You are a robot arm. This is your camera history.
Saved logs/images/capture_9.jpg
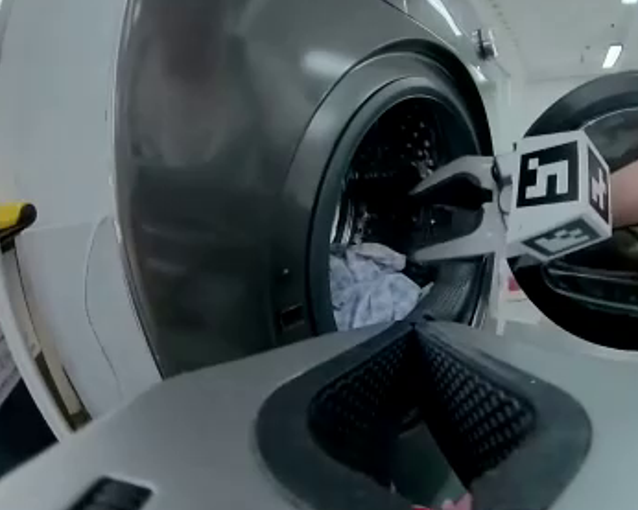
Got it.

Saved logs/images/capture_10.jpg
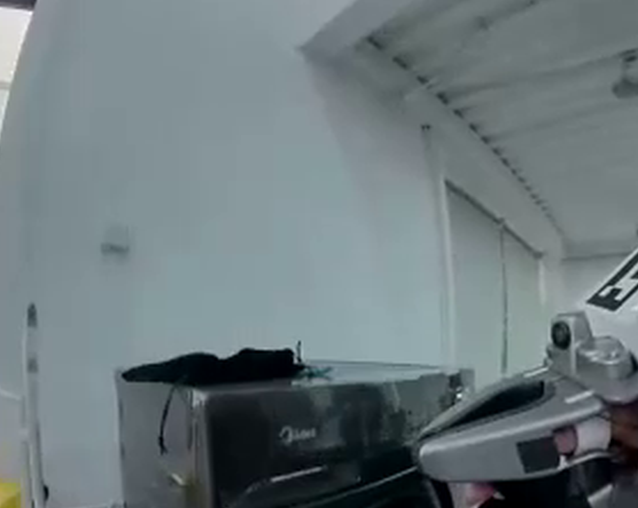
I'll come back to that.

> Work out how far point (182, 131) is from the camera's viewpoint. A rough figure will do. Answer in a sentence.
I'd say 116cm.
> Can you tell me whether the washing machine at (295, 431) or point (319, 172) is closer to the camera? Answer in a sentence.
The washing machine at (295, 431) is closer to the camera.
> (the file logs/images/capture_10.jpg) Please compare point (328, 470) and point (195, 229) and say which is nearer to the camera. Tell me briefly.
Point (328, 470), I think.
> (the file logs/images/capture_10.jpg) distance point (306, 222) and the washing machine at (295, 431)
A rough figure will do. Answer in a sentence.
I'd say 117cm.
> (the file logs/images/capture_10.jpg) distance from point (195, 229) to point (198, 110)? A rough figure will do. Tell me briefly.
About 46cm.
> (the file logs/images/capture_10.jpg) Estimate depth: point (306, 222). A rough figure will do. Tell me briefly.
147cm or so.
